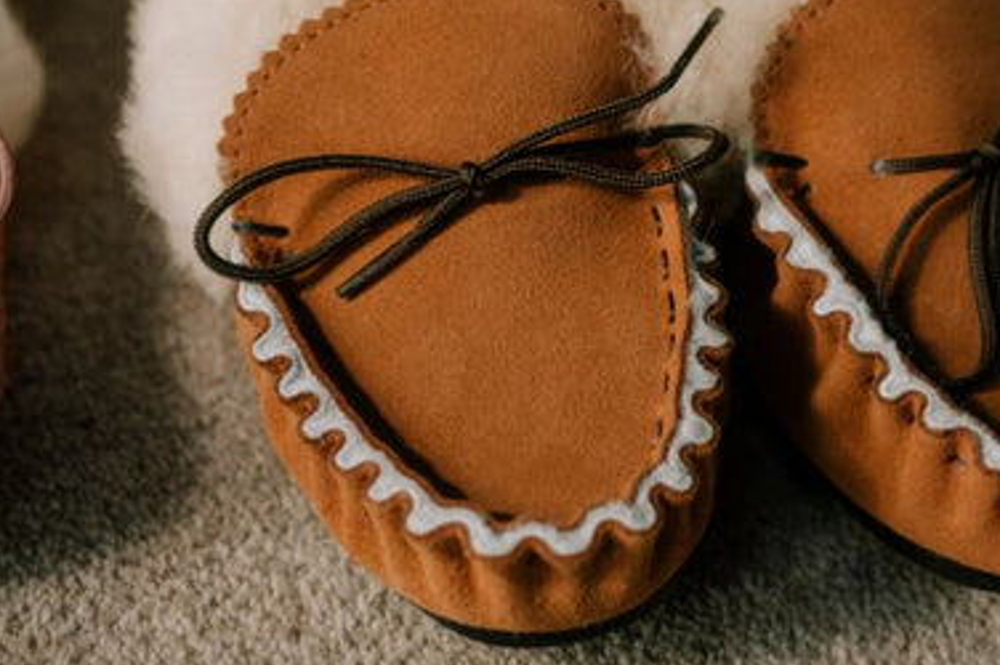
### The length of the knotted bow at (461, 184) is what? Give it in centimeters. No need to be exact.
10

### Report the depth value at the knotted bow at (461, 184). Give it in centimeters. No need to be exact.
40

